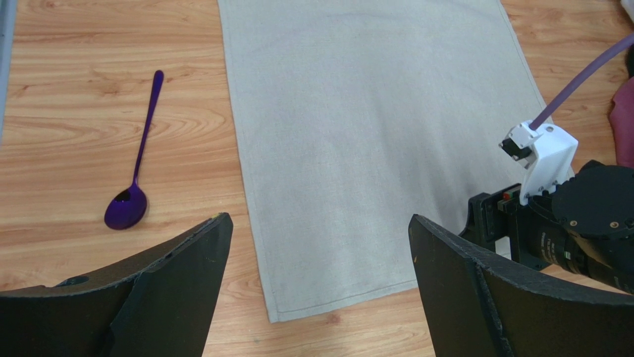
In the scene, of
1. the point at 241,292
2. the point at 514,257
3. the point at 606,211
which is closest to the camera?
the point at 606,211

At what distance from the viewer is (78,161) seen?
1.204 ft

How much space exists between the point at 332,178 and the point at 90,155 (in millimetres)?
290

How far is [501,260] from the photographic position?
3.62 inches

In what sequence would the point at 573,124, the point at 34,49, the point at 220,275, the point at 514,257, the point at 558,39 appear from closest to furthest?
the point at 220,275 → the point at 514,257 → the point at 34,49 → the point at 573,124 → the point at 558,39

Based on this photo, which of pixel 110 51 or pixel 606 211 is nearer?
pixel 606 211

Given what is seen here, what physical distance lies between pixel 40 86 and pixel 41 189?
0.428ft

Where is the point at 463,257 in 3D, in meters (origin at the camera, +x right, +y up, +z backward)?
(0.041, -0.022, -0.093)

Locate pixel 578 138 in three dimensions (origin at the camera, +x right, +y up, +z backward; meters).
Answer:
(0.425, 0.071, -0.525)

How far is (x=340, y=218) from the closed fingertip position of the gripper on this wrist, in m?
0.262

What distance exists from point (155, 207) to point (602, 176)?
16.40 inches

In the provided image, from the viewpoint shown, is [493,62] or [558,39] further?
[558,39]

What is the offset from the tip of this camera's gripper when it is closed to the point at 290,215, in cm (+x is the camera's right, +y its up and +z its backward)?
(-3.8, -2.3, -24.8)

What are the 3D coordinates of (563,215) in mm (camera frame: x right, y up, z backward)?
(175, -24, -229)

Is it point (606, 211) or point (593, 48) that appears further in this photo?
point (593, 48)

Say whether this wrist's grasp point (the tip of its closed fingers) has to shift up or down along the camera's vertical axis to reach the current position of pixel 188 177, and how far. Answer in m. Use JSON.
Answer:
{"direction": "up", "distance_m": 0.024}

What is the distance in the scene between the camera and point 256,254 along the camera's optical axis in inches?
14.83

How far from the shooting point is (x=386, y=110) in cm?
46.7

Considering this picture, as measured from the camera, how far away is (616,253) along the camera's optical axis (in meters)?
0.214

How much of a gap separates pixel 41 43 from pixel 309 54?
0.340 meters

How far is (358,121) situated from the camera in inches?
17.84

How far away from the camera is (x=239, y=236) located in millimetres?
379

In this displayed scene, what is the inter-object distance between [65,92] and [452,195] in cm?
51.5

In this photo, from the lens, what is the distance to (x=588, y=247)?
8.86 inches

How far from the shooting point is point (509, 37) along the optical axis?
559 mm

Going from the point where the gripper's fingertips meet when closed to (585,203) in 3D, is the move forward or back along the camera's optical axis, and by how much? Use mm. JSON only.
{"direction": "forward", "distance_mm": 73}

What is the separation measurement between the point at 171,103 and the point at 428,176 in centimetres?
35.6
